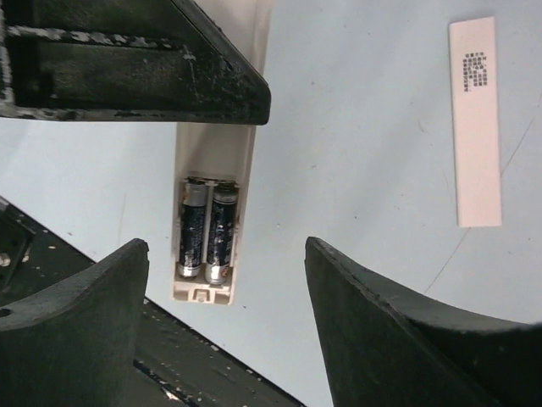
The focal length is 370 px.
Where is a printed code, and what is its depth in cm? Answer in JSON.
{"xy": [475, 71], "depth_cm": 26.5}
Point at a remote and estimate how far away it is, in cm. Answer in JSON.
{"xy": [215, 153], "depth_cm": 13.5}
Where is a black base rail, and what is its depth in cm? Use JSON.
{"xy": [204, 365], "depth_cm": 32.7}
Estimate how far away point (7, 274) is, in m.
0.365
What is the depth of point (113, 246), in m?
0.344
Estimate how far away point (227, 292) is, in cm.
15.5
